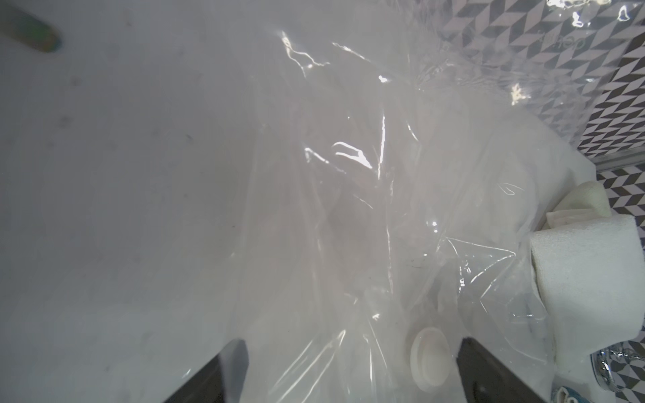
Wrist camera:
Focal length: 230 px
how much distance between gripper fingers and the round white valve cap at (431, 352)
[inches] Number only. 7.9
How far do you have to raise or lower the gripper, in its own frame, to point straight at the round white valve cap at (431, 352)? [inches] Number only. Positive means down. 5.8
